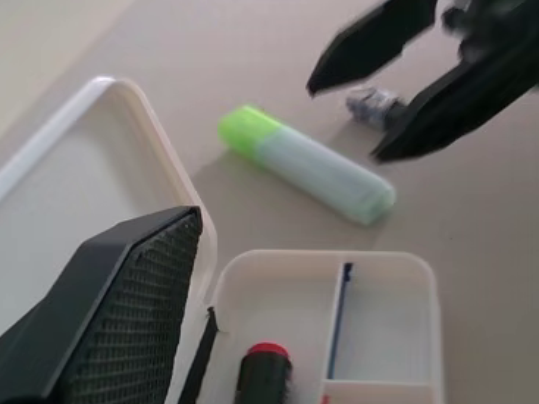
1. Can I get the width of the pale green highlighter?
2.5 cm
